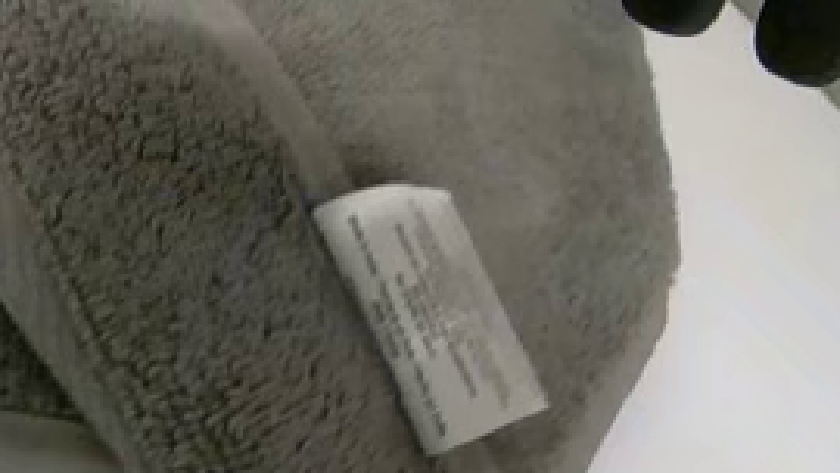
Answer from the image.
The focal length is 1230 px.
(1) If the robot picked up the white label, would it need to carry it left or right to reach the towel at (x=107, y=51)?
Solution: Left
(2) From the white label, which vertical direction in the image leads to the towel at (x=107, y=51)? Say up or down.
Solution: Up
